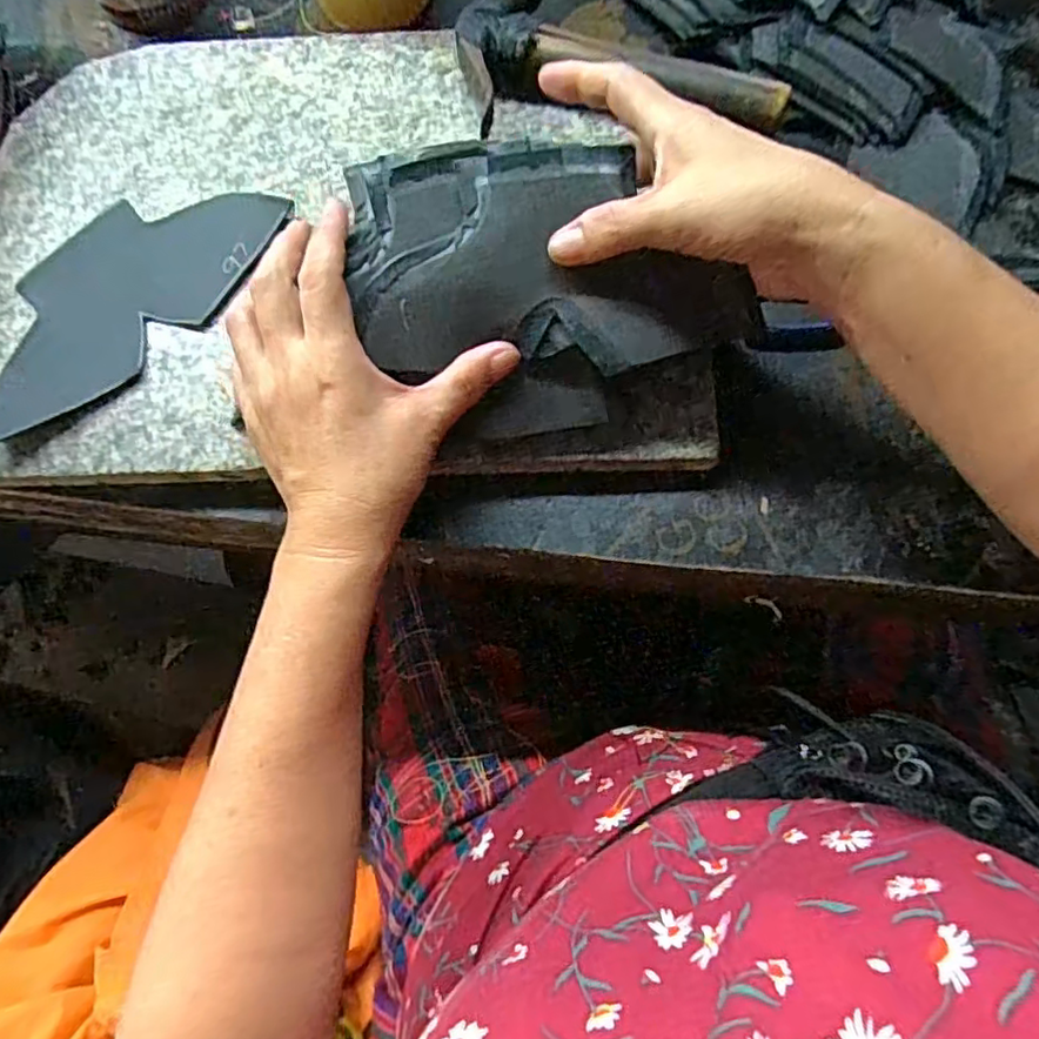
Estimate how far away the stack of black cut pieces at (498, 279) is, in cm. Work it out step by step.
Edges: (348, 290), (755, 292)
True size ≈ 18.7 cm
Apparent size = √((755 − 348)² + (292 − 290)²) = 407 px
Focal length ≈ 710 px
Distance = focal length × true size / apparent size = 710 × 18.7 / 407 = 32.6 cm
